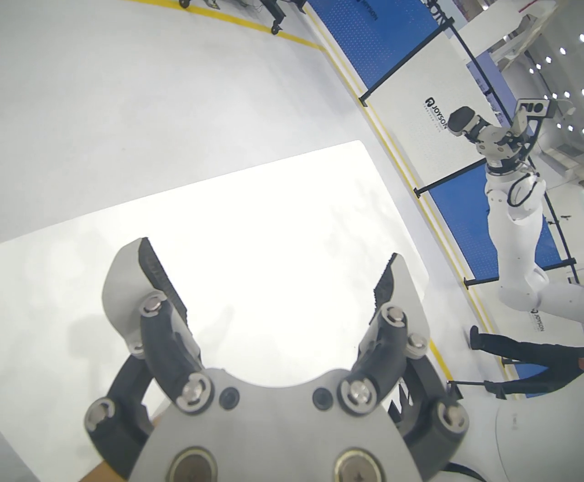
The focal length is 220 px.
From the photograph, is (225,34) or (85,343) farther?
(225,34)

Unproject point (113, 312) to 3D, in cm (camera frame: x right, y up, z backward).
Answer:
(-6.6, -2.7, -8.4)

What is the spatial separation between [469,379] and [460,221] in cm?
187.9

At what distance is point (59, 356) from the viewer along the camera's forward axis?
0.188 meters

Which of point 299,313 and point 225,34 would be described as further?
point 225,34

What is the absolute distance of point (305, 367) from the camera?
35.1 centimetres

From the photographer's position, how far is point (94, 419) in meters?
0.062

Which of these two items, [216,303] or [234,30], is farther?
[234,30]

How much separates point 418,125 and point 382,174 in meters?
0.892

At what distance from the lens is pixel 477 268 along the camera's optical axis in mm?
2869

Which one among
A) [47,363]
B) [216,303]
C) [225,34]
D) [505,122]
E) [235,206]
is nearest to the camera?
[47,363]

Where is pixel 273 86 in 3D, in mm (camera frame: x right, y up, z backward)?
(-47, 1275, -1710)

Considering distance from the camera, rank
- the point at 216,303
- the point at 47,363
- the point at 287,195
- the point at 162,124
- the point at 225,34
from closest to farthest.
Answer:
the point at 47,363 < the point at 216,303 < the point at 287,195 < the point at 162,124 < the point at 225,34

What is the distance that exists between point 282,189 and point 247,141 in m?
1.046

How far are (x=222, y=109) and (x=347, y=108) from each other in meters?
1.819

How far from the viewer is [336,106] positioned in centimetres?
232.7

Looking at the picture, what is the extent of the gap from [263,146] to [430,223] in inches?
104.60

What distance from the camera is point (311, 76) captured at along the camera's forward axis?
2201 millimetres

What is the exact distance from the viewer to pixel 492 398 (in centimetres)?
48.8

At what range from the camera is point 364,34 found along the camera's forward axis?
99.49 inches

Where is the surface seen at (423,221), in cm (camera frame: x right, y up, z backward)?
(187.6, 30.5, -278.4)

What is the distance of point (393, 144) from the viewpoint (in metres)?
2.915

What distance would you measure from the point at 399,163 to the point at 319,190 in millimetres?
2998
